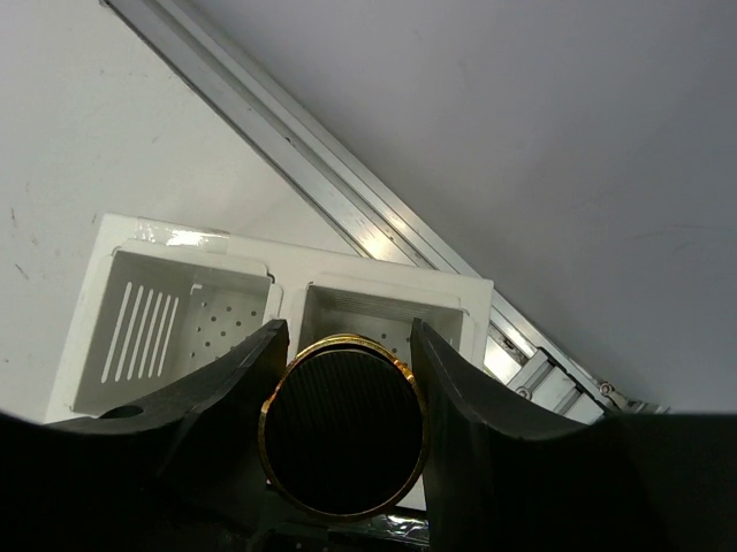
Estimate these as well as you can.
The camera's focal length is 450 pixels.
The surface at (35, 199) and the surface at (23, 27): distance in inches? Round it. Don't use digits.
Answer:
six inches
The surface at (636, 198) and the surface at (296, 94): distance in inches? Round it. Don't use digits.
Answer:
eleven inches
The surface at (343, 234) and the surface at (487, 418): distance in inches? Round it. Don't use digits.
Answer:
eleven inches
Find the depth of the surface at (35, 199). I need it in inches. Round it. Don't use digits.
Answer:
thirteen inches
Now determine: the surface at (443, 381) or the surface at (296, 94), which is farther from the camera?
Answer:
the surface at (296, 94)
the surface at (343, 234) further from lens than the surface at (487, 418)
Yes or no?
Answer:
yes
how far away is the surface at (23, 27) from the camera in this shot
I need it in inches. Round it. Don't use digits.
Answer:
fourteen inches
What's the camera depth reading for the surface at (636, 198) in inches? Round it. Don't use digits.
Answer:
eight inches
